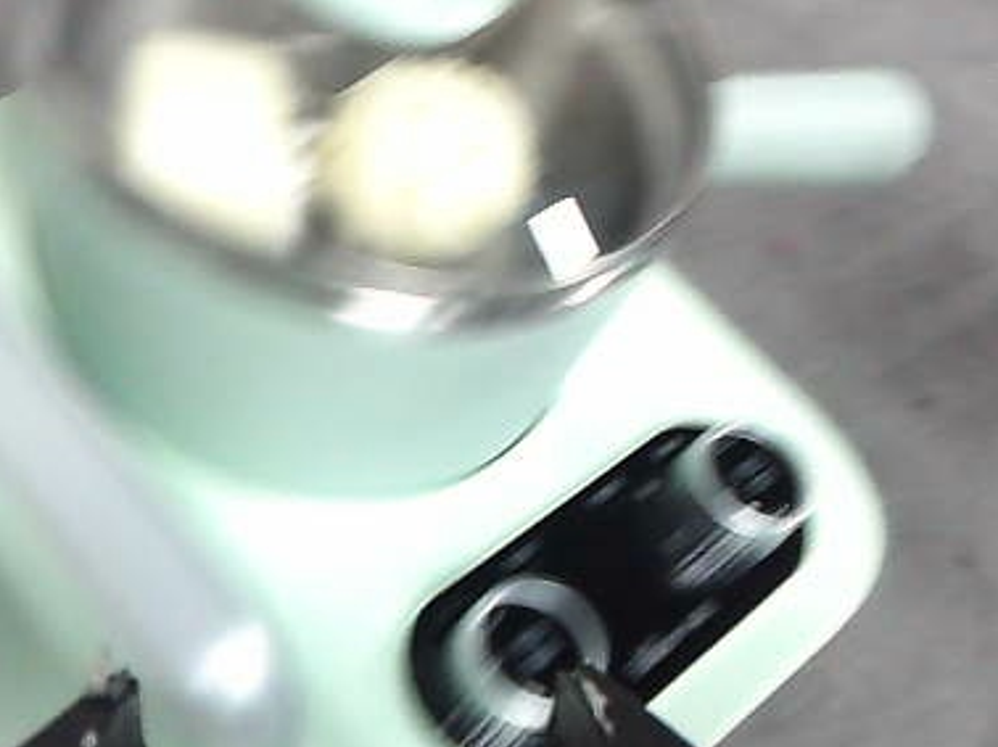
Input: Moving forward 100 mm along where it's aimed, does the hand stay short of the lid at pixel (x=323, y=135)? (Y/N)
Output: Y
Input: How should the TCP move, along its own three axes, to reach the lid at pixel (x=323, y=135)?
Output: left by 8 mm / up by 32 mm / forward by 204 mm
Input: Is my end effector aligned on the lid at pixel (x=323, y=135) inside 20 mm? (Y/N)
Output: N
